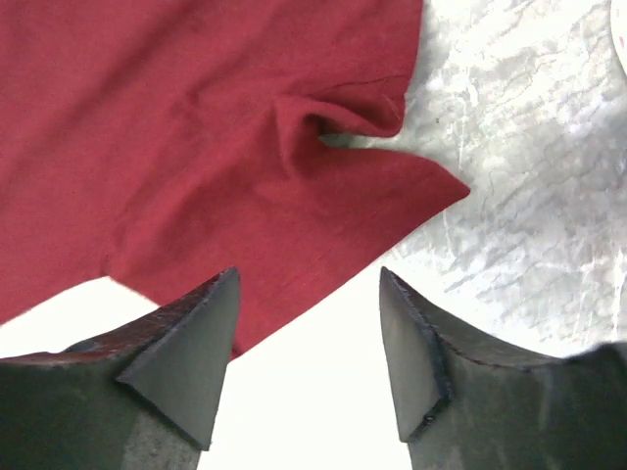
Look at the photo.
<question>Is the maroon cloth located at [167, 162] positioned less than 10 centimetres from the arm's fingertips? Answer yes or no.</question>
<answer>no</answer>
